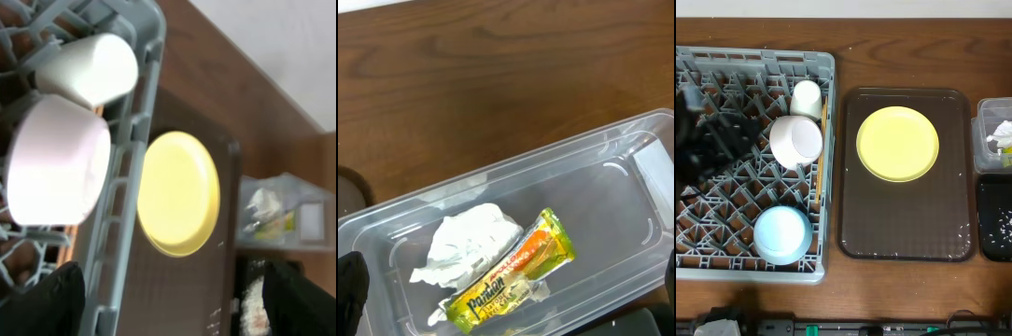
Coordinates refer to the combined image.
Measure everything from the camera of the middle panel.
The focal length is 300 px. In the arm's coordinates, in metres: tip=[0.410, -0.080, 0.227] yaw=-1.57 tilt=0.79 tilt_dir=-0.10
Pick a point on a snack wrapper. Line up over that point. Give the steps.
Snack wrapper: pixel (509, 274)
Spot straight below the gripper: (490, 278)
Offset right in the image ≈ 0.018 m
Offset up in the image ≈ 0.003 m
Image right, in the arm's axes = (cos(yaw), sin(yaw)) = (cos(-1.57), sin(-1.57)) = (0.001, -1.000)
Image up, in the arm's axes = (-sin(yaw), cos(yaw)) = (1.000, 0.001)
Move = offset right × image right + offset up × image up = 0.018 × (0.001, -1.000) + 0.003 × (1.000, 0.001) = (0.003, -0.018) m
New position = tip + move = (0.410, -0.080) + (0.003, -0.018) = (0.413, -0.098) m
Length of the move = √(0.003² + (-0.018)²) = 0.018 m
Lined up before moving (within 0.02 m)? 0.018 < 0.02, so yes
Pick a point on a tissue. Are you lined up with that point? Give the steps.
Tissue: pixel (468, 244)
Spot straight below the gripper: (490, 278)
Offset right in the image ≈ -0.022 m
Offset up in the image ≈ 0.030 m
Image right, in the arm's axes = (cos(yaw), sin(yaw)) = (cos(-1.57), sin(-1.57)) = (0.001, -1.000)
Image up, in the arm's axes = (-sin(yaw), cos(yaw)) = (1.000, 0.001)
Move = offset right × image right + offset up × image up = -0.022 × (0.001, -1.000) + 0.030 × (1.000, 0.001) = (0.030, 0.022) m
New position = tip + move = (0.410, -0.080) + (0.030, 0.022) = (0.440, -0.058) m
Length of the move = √(0.030² + 0.022²) = 0.037 m
Lined up (within 0.02 m)? 0.037 ≥ 0.02, so no
